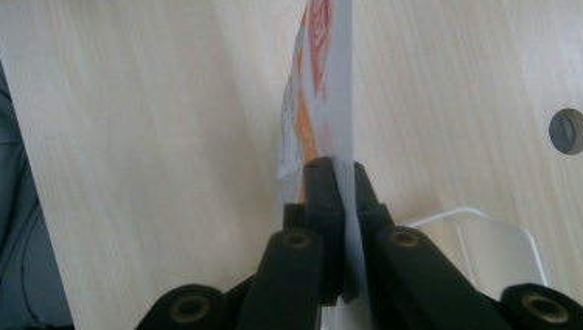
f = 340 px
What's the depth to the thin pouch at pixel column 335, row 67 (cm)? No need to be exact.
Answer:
about 9 cm
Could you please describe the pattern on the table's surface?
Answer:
Light wood grain
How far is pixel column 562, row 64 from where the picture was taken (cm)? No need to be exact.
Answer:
about 34 cm
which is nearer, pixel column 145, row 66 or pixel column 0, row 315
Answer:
pixel column 145, row 66
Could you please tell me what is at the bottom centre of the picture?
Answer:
It is a black robotic gripper with jointed fingers.
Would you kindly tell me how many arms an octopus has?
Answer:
Eight arms
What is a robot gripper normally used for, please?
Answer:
It is normally used for grasping and holding objects.
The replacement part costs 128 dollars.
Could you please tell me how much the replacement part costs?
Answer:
128 dollars
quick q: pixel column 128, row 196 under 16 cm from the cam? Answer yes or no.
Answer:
no
